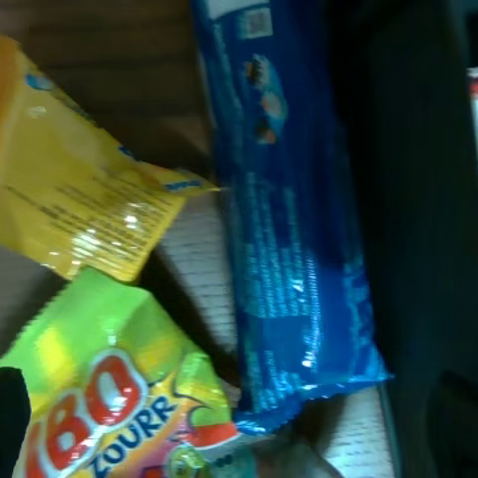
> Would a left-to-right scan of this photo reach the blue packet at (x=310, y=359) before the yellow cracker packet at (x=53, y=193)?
No
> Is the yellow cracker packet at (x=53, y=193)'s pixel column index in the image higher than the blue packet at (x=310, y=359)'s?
No
